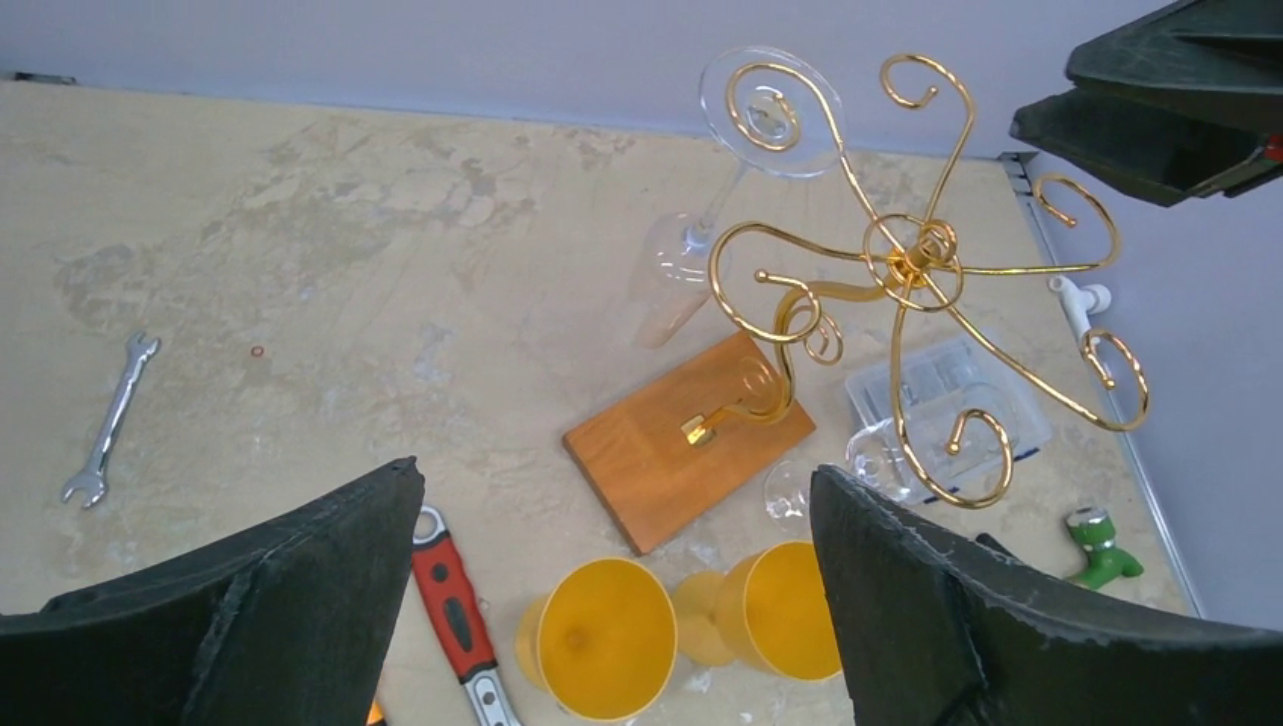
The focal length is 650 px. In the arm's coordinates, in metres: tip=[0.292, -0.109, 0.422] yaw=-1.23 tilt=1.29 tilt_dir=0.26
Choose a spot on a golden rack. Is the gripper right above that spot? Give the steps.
Golden rack: pixel (923, 257)
Where the gripper would land: (500, 615)
Offset right in the picture: about 0.164 m
Offset up in the picture: about 0.140 m
Picture right, in the arm's axes = (cos(yaw), sin(yaw)) = (cos(-1.23), sin(-1.23)) = (0.334, -0.942)
Picture up, in the arm's axes = (-sin(yaw), cos(yaw)) = (0.942, 0.334)
Move = offset right * picture right + offset up * picture up = 0.164 * (0.334, -0.942) + 0.140 * (0.942, 0.334) = (0.187, -0.108) m
Target = tip + move = (0.292, -0.109) + (0.187, -0.108) = (0.479, -0.217) m
Distance to move = sqrt(0.187^2 + (-0.108)^2) = 0.216 m
Lined up (within 0.02 m)? 0.216 >= 0.02, so no
